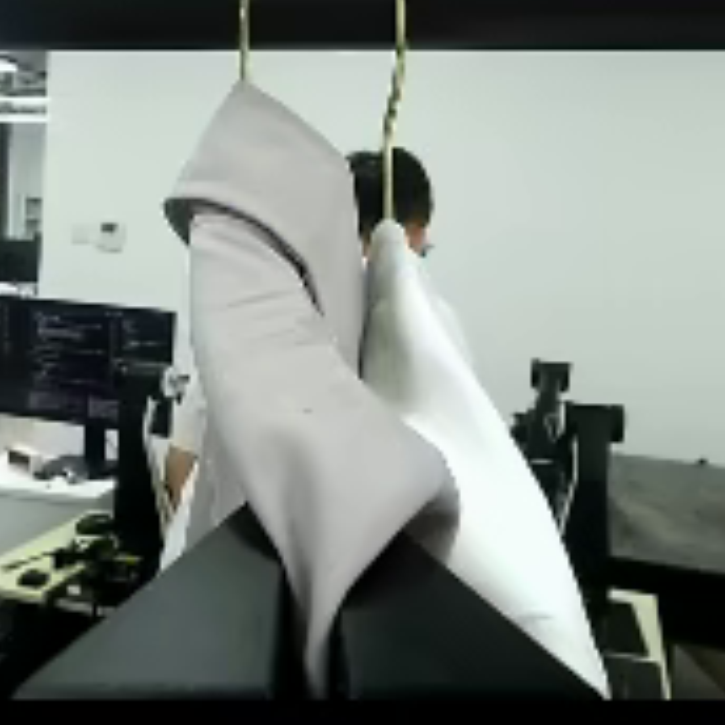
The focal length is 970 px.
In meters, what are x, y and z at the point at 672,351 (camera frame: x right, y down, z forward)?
(1.078, -0.035, 3.457)

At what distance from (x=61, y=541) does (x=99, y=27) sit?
6.766 ft

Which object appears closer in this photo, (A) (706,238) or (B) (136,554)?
(B) (136,554)

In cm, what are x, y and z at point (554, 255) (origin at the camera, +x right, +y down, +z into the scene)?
(67.7, -38.0, 349.2)

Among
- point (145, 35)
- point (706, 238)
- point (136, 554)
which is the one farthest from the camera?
point (706, 238)

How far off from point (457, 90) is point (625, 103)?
580 millimetres

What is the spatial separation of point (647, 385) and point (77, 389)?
211.2 cm

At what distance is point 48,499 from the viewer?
326.1cm

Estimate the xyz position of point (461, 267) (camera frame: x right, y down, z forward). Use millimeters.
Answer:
(355, -341, 3526)

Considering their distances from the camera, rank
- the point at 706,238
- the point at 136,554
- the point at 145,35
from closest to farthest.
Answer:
the point at 145,35 → the point at 136,554 → the point at 706,238

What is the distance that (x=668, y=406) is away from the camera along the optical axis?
11.363 feet

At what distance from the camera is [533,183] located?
3.49m

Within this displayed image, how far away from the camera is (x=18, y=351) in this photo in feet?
12.07

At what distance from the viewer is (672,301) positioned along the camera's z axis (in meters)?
3.45

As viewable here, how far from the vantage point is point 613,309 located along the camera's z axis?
11.406 ft

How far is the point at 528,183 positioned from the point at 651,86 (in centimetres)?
51.3

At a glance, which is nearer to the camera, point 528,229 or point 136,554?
point 136,554

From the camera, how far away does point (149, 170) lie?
4349mm

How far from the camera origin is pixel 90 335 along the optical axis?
12.018ft

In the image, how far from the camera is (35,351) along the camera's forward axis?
3.68 metres

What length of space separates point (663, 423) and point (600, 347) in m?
0.34

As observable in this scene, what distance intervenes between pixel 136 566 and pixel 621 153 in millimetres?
2278

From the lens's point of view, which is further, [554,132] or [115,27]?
[554,132]
